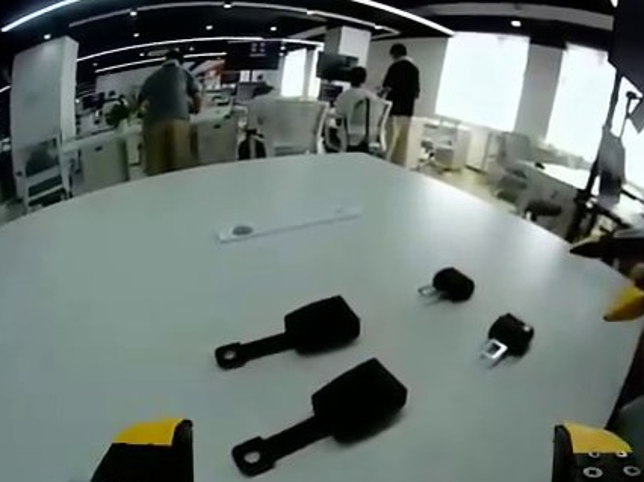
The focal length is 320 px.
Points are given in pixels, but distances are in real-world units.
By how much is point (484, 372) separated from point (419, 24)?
6.416 metres

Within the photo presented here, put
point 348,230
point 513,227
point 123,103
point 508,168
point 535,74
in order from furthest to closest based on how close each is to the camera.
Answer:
1. point 535,74
2. point 123,103
3. point 508,168
4. point 513,227
5. point 348,230

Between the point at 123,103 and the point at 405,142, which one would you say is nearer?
the point at 123,103

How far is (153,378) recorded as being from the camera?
28.1cm

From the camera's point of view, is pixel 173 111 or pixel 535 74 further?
pixel 535 74

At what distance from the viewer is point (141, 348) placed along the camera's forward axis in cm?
31.7

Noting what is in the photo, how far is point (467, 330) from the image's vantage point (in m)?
0.363

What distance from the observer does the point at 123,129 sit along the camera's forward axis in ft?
8.848

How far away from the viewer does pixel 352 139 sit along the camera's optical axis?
3111mm

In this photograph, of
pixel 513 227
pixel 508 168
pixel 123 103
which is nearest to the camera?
pixel 513 227

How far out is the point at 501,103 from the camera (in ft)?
13.762

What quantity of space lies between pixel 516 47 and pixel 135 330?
5642mm

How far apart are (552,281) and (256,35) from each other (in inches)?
277.04

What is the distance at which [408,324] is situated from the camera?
37.5 cm

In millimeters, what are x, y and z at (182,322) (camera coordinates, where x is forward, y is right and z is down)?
(362, -176, 96)

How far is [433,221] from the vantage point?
26.88 inches

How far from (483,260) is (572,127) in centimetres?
450.5

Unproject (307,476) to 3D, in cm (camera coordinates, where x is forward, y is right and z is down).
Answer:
(20.3, -1.8, 18.4)

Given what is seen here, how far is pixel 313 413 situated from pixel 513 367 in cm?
23.7

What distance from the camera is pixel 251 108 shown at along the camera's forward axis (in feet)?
9.001

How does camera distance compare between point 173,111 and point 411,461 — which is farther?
point 173,111

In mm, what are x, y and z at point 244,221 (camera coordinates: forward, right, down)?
(634, -158, -41)

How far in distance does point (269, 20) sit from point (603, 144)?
6.589m
